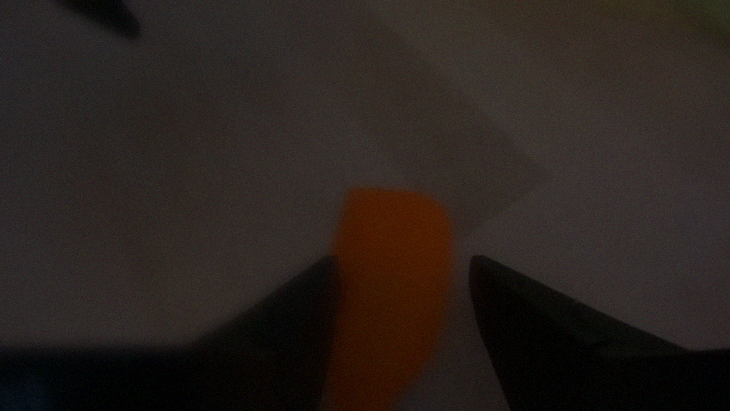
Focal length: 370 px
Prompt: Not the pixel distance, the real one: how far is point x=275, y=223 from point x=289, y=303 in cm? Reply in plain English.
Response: Estimated: 5.6 centimeters.

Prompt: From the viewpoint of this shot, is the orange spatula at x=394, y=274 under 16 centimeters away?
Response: Yes

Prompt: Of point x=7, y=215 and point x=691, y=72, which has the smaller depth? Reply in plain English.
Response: The nearer one is point x=7, y=215.

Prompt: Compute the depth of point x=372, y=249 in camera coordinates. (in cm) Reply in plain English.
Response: Estimated at 11.7 centimeters.

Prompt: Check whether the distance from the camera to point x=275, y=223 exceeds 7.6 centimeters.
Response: Yes

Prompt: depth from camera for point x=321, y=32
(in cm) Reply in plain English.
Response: 17.7 centimeters.

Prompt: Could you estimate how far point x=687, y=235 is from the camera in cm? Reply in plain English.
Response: I'd estimate 13.0 centimeters.

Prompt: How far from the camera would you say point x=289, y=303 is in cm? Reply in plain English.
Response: Estimated at 7.4 centimeters.

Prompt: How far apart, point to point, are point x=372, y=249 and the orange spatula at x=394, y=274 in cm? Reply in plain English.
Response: 1.1 centimeters

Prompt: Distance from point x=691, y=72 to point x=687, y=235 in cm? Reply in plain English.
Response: That's roughly 9.7 centimeters.

